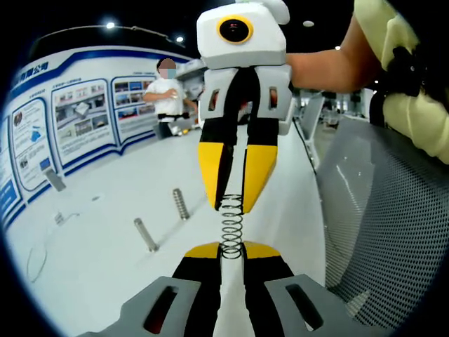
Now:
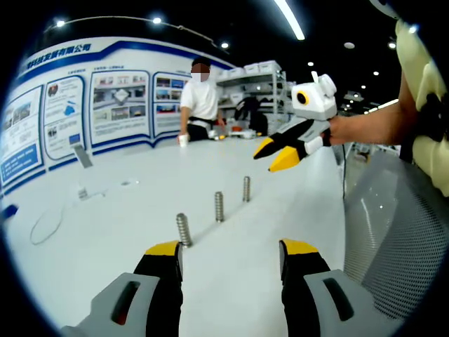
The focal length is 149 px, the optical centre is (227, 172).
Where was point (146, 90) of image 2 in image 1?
[106, 98]
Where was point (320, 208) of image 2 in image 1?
[290, 186]
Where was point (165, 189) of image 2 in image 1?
[131, 196]
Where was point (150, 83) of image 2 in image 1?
[109, 90]
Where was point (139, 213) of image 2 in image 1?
[109, 226]
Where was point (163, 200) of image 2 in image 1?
[129, 208]
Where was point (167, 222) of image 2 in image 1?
[135, 229]
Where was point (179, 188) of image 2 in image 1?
[144, 192]
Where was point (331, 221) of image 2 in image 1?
[304, 198]
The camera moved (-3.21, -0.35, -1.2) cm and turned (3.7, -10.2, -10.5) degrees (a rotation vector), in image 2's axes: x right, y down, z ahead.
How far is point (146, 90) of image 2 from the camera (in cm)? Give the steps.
Same point in image 1: (106, 98)
Lens distortion: too large to triangulate
Estimated depth ~ 175.1 cm
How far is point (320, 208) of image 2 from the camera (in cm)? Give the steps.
Same point in image 1: (290, 186)
Lens distortion: too large to triangulate
Estimated depth ~ 28.1 cm
